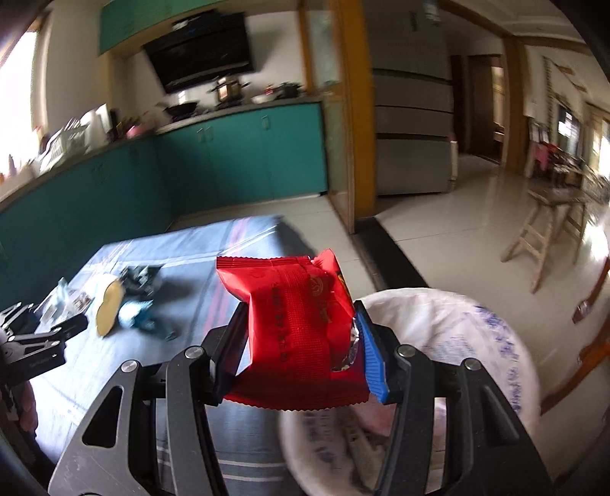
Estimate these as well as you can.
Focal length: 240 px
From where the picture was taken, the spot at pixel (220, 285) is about 0.307 m away.
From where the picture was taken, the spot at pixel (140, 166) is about 1.229 m away.
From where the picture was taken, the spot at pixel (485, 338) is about 0.212 m away.
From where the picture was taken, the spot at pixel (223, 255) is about 0.369 m away.
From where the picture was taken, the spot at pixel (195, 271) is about 0.342 m away.
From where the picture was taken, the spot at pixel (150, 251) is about 0.415 m away.
